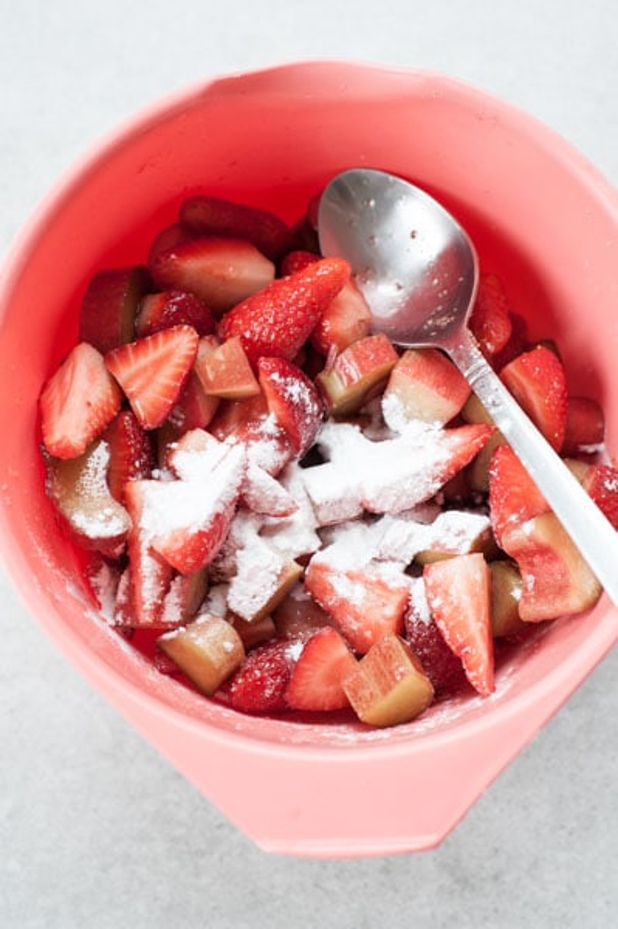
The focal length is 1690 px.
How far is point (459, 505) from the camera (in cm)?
46.4
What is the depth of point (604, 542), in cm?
41.3
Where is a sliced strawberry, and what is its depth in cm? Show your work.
Pixel: (465, 613)
Edge pixels: (449, 558), (485, 695)
Apparent size = sqrt((485 - 449)^2 + (695 - 558)^2) = 142 px
Physical size: about 3.6 cm
Distance from the camera = focal length * physical size / apparent size = 1690 * 3.6 / 142 = 42.8 cm
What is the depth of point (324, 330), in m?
0.455
